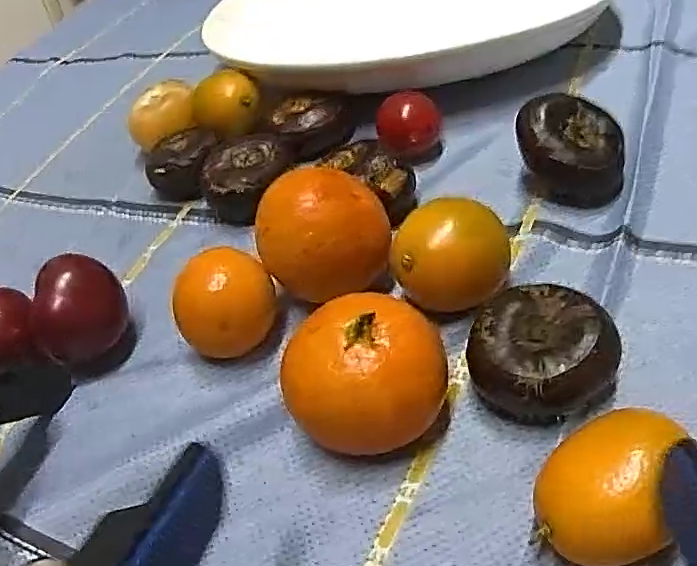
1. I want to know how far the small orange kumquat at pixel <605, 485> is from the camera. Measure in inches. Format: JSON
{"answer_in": 4.6}
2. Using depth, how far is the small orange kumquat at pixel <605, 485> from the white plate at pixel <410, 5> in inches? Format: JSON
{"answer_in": 13.9}
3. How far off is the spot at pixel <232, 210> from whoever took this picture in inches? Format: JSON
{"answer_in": 10.0}
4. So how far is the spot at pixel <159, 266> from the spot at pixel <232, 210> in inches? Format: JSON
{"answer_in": 1.6}
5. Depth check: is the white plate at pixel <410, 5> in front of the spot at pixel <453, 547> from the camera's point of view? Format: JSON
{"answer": false}
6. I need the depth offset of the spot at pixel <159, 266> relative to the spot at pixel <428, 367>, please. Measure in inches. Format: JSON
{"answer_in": 4.0}
